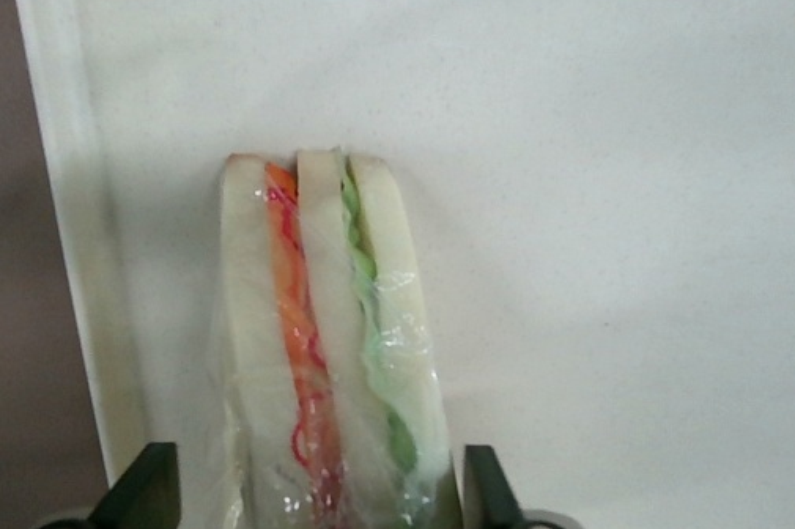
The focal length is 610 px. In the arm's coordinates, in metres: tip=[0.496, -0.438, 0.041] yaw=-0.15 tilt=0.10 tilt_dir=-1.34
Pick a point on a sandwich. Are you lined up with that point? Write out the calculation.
Sandwich: pixel (350, 487)
Going straight down, the gripper lands at: (324, 463)
Gap right in the image ≈ 0.007 m
Gap up in the image ≈ 0.014 m (measured in the arm's xy plane; from this camera angle, the point appears below the landing spot)
Image right, in the arm's axes = (cos(yaw), sin(yaw)) = (cos(-0.15), sin(-0.15)) = (0.989, -0.149)
Image up, in the arm's axes = (-sin(yaw), cos(yaw)) = (0.149, 0.989)
Move = gap right × image right + gap up × image up = 0.007 × (0.989, -0.149) + 0.014 × (0.149, 0.989) = (0.009, 0.013) m
Target = tip + move = (0.496, -0.438) + (0.009, 0.013) = (0.505, -0.425) m
Distance to move = √(0.009² + 0.013²) = 0.016 m
Lined up (within 0.02 m)? 0.016 < 0.02, so yes
